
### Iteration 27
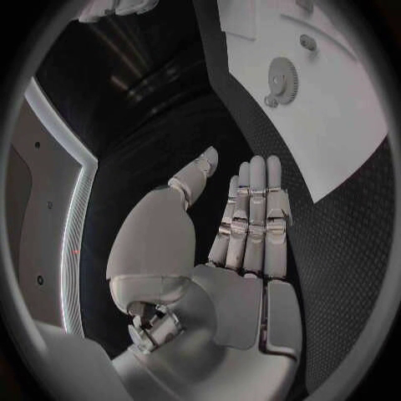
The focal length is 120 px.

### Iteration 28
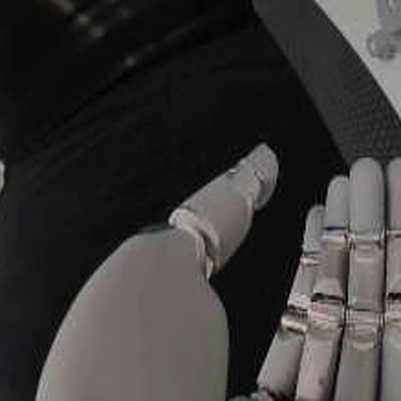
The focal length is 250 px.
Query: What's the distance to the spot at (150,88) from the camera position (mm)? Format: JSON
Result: {"estimate_mm": 1022}
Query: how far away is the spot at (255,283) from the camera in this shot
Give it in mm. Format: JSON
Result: {"estimate_mm": 522}
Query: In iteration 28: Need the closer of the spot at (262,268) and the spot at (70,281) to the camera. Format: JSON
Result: {"estimate": "spot at (262,268)"}
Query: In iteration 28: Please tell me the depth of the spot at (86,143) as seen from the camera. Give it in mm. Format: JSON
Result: {"estimate_mm": 989}
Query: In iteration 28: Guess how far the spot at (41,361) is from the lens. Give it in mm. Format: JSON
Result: {"estimate_mm": 579}
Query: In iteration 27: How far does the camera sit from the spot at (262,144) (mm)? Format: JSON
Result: {"estimate_mm": 229}
